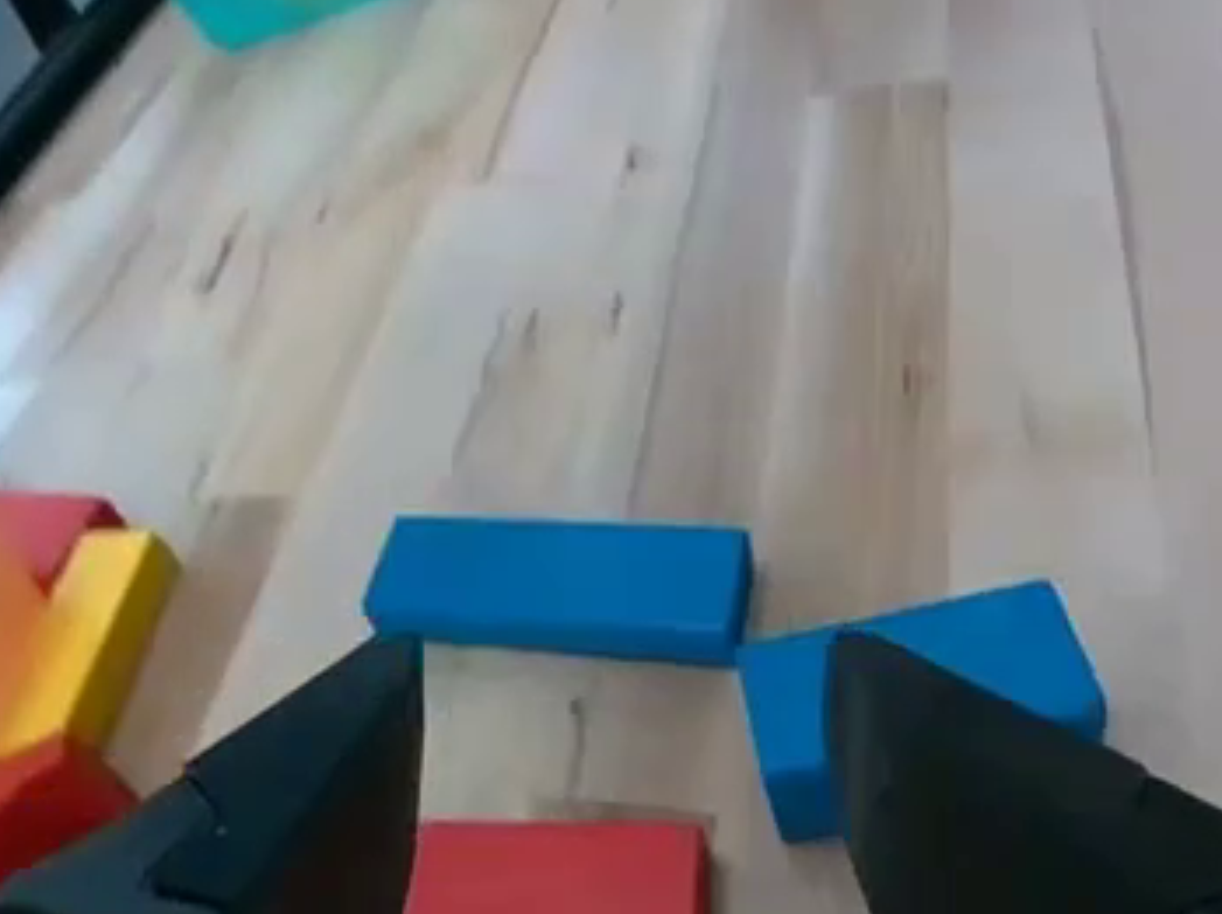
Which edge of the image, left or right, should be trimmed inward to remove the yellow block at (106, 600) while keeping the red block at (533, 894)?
left
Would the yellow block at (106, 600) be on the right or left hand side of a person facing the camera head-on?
right
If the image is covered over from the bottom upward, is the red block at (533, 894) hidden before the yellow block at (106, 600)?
yes
